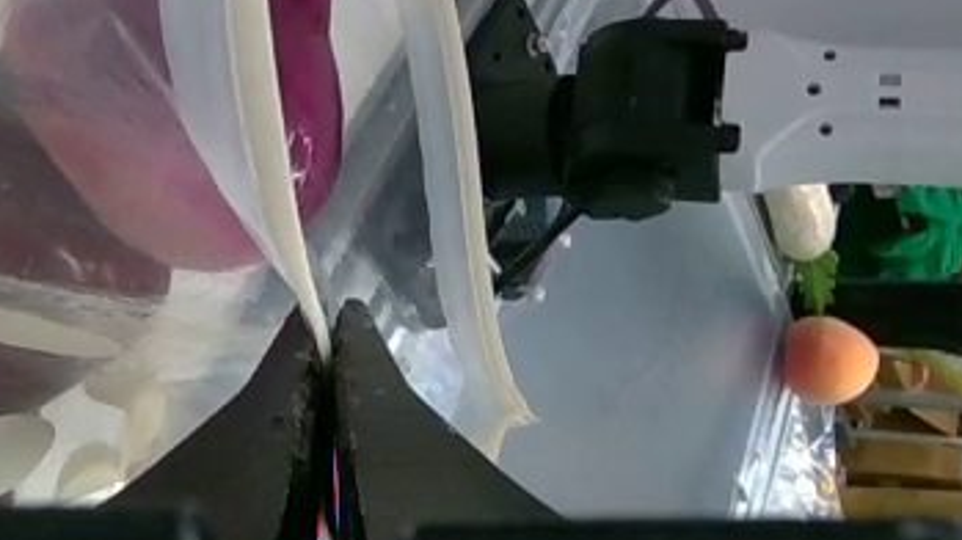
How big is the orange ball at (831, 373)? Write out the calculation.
Actual size ≈ 7.8 cm
Edges: (831, 318), (831, 406)
Apparent size = 406 − 318 = 88 px
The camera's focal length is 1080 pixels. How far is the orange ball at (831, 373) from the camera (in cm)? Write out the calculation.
Distance = focal length × actual size / apparent size = 1080 × 7.8 / 88 = 95.7 cm
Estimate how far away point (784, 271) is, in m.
0.997
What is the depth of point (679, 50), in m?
0.486
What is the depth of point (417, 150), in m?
0.548
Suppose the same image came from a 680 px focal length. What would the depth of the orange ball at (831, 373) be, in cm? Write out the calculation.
Distance = focal length × actual size / apparent size = 680 × 7.8 / 88 = 60.3 cm
